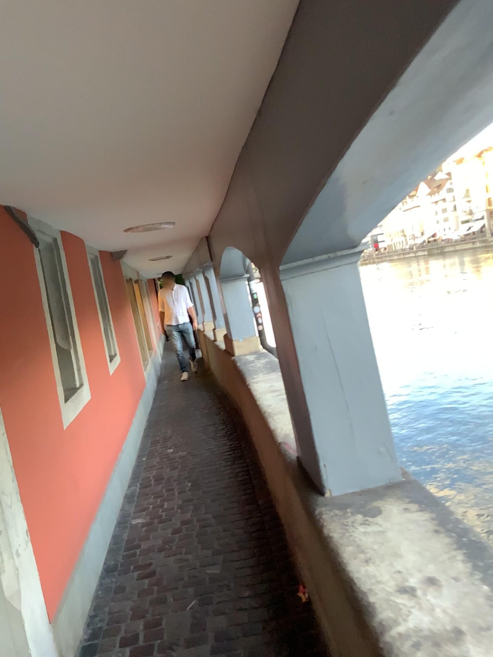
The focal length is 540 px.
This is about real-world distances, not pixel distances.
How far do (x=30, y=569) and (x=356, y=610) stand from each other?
1.23 meters

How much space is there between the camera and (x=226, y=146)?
77.8 inches

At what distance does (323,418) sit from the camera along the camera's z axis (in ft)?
6.63

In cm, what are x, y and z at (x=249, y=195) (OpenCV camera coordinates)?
(1, -49, 211)

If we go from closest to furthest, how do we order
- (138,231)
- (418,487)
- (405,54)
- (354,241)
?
(405,54), (354,241), (418,487), (138,231)

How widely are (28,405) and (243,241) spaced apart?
119 cm

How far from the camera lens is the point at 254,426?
3820mm

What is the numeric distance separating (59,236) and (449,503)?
284cm

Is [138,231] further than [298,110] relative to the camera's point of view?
Yes

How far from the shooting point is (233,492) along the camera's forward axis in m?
3.88

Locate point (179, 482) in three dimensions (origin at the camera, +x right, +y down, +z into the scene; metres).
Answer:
(-0.51, 1.26, 4.26)

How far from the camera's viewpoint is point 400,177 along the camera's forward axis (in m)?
1.20

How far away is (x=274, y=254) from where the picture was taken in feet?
6.17

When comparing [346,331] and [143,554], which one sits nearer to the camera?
[346,331]

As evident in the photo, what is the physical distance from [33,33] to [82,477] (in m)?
2.60

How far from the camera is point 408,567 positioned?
145 centimetres

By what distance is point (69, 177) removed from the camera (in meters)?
2.10

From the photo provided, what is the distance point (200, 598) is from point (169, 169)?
2.00m

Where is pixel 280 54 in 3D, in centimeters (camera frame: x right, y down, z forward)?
(8, -60, 123)

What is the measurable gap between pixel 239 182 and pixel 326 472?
4.08 ft

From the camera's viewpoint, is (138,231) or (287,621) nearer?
(287,621)

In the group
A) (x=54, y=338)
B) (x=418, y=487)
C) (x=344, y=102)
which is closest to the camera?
(x=344, y=102)

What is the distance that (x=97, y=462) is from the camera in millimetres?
3607
